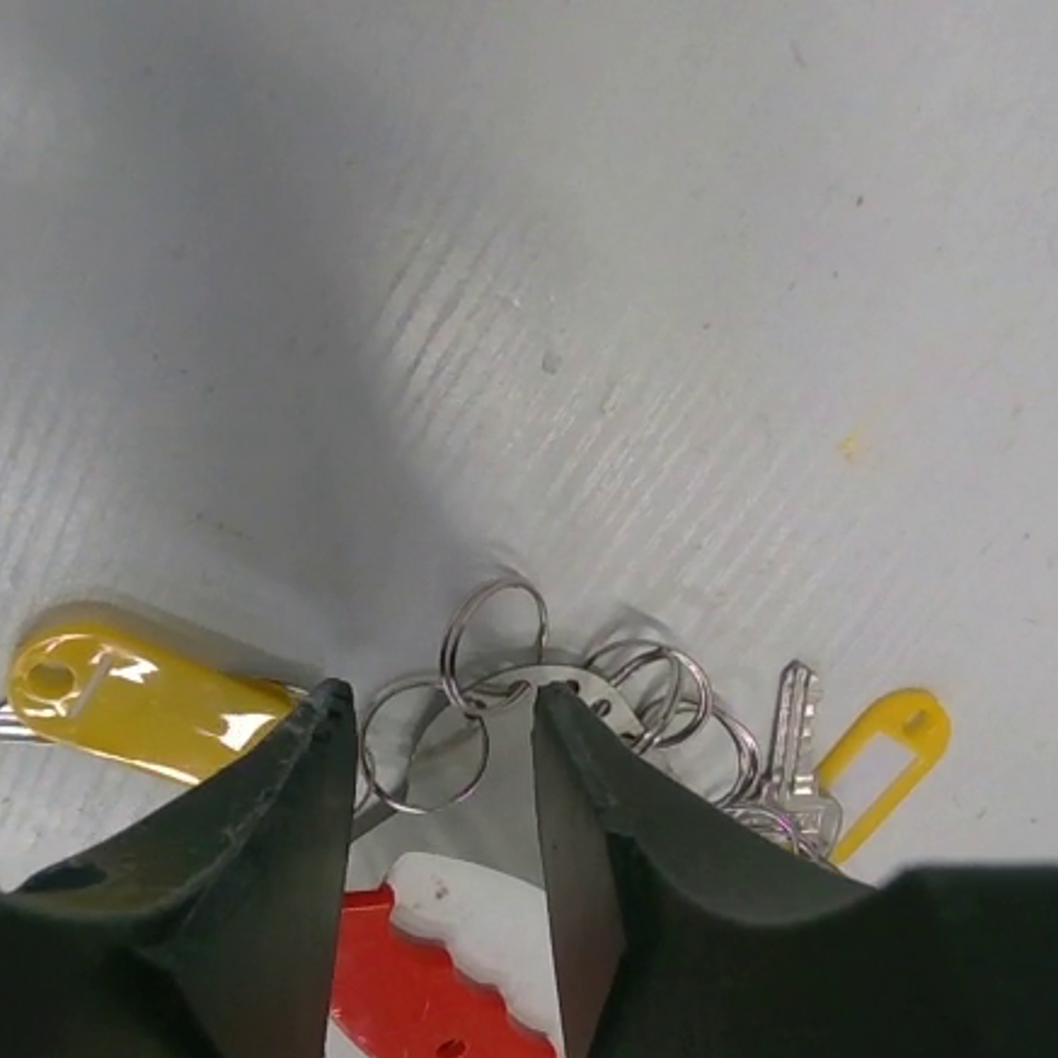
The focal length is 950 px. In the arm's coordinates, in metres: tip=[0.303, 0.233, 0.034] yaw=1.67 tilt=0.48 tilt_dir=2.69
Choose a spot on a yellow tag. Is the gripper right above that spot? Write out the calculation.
Yellow tag: at (911, 715)
Going straight down, the gripper lands at: (423, 652)
Gap right in the image ≈ 0.108 m
Gap up in the image ≈ -0.034 m
Image right, in the arm's axes = (cos(yaw), sin(yaw)) = (cos(1.67), sin(1.67)) = (-0.099, 0.995)
Image up, in the arm's axes = (-sin(yaw), cos(yaw)) = (-0.995, -0.099)
Move = gap right × image right + gap up × image up = 0.108 × (-0.099, 0.995) + (-0.034) × (-0.995, -0.099) = (0.023, 0.111) m
New position = tip + move = (0.303, 0.233) + (0.023, 0.111) = (0.326, 0.344) m
Distance to move = √(0.023² + 0.111²) = 0.113 m
Lined up (within 0.02 m)? 0.113 ≥ 0.02, so no
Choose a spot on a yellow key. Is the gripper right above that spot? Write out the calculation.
Yellow key: at (98, 683)
Going straight down, the gripper lands at: (423, 652)
Gap right in the image ≈ -0.052 m
Gap up in the image ≈ 0.003 m
Image right, in the arm's axes = (cos(yaw), sin(yaw)) = (cos(1.67), sin(1.67)) = (-0.099, 0.995)
Image up, in the arm's axes = (-sin(yaw), cos(yaw)) = (-0.995, -0.099)
Move = gap right × image right + gap up × image up = -0.052 × (-0.099, 0.995) + 0.003 × (-0.995, -0.099) = (0.002, -0.052) m
New position = tip + move = (0.303, 0.233) + (0.002, -0.052) = (0.305, 0.181) m
Distance to move = √(0.002² + (-0.052)²) = 0.052 m
Lined up (within 0.02 m)? 0.052 ≥ 0.02, so no
